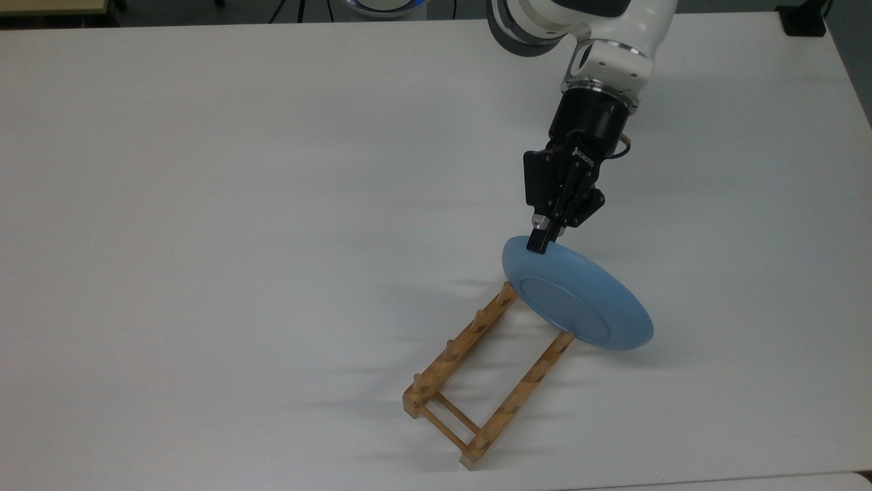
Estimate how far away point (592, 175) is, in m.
0.661
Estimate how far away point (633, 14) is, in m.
0.641
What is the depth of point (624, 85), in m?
0.623
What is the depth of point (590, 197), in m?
0.687
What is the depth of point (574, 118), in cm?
63.9
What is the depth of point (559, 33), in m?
0.686
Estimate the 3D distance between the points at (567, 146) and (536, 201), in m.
0.067
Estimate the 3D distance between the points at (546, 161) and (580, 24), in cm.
16.3
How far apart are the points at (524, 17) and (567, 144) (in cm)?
15.8
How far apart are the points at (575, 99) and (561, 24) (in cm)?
8.6
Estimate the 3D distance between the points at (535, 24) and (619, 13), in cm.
9.1
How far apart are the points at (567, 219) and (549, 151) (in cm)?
7.9
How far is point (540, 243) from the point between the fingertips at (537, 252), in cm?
1.5
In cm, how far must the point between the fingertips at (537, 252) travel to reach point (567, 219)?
4.8
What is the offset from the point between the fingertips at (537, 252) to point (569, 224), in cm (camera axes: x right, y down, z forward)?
3.7, -3.1, 1.5
